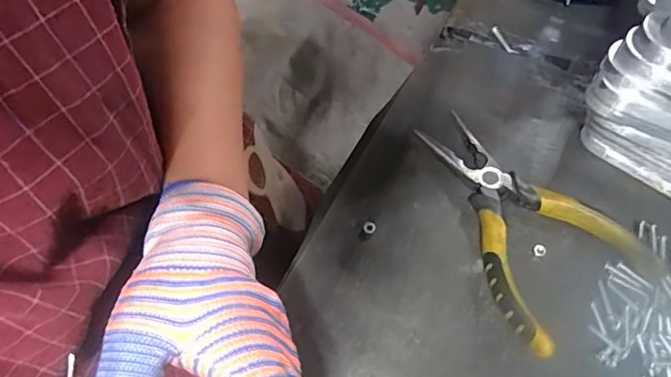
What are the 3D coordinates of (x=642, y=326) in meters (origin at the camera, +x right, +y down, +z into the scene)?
(0.161, 0.072, 0.262)

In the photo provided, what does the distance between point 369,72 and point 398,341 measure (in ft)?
4.020

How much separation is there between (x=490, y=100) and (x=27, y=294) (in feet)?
0.968

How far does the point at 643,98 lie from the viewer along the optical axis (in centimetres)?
26.3

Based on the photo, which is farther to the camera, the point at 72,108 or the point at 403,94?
the point at 403,94

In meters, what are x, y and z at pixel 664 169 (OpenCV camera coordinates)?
(0.195, -0.011, 0.297)

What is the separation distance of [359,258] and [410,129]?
9.8 centimetres

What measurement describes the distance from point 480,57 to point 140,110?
252 millimetres

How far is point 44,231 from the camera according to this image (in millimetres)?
204

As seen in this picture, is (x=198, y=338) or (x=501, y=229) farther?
(x=501, y=229)

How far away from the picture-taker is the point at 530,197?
0.298m

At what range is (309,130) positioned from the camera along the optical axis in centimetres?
131.8

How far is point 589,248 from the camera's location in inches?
11.30

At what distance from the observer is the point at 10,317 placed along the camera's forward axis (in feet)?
0.642

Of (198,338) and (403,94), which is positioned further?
(403,94)

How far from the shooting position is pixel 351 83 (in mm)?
1432

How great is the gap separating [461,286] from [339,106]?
3.525 ft

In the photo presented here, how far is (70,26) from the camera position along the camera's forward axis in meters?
0.190

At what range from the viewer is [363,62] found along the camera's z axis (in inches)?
56.95

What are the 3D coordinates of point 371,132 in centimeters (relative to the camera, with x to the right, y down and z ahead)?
(2.5, -3.8, 33.8)

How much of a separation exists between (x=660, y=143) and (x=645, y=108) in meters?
0.029

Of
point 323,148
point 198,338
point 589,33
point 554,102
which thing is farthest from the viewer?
point 323,148

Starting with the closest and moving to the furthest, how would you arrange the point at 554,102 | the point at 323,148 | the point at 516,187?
1. the point at 516,187
2. the point at 554,102
3. the point at 323,148
